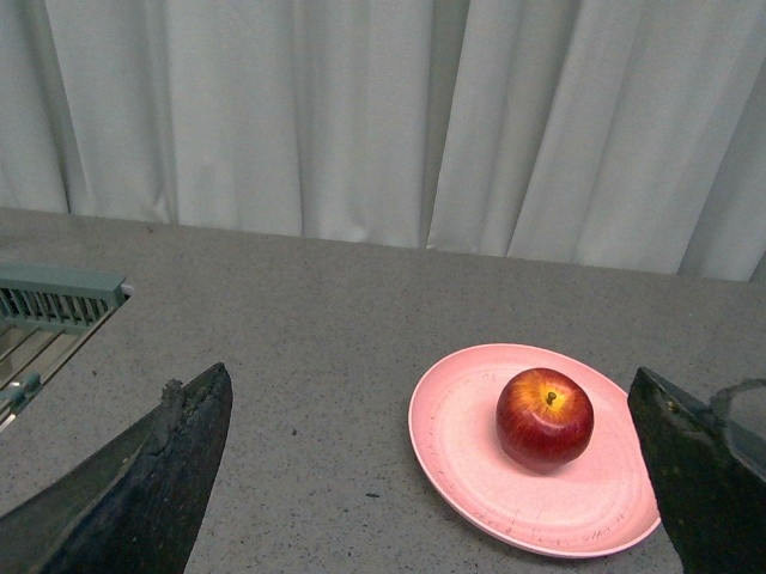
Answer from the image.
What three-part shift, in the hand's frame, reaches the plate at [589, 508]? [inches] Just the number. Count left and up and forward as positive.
(-6.2, -10.8, +6.5)
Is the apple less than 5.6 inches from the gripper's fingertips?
No.
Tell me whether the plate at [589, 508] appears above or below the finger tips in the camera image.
Below.
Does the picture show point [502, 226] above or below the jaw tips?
Above.
